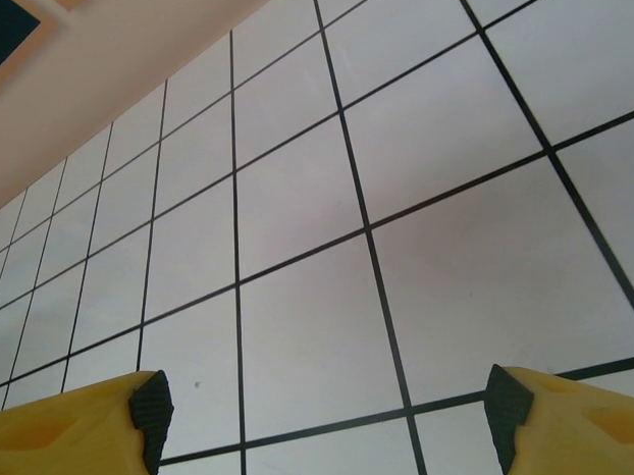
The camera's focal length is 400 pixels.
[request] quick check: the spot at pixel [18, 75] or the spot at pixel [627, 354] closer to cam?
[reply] spot at pixel [627, 354]
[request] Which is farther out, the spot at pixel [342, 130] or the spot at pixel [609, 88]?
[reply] spot at pixel [342, 130]
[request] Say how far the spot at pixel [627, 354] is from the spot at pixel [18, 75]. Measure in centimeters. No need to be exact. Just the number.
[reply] 61
